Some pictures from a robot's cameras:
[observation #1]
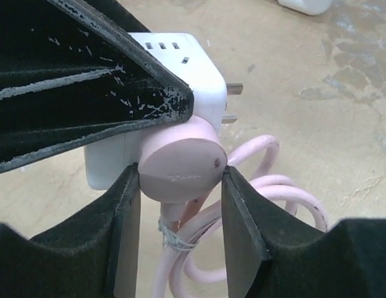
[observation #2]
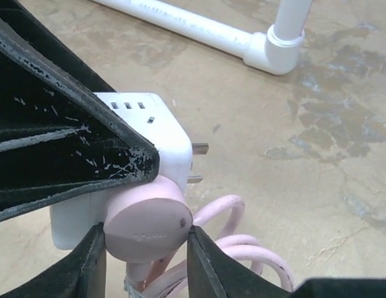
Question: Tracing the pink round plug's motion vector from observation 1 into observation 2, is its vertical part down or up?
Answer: down

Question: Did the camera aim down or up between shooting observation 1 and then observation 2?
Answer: up

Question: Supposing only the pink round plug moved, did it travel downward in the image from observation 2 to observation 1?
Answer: no

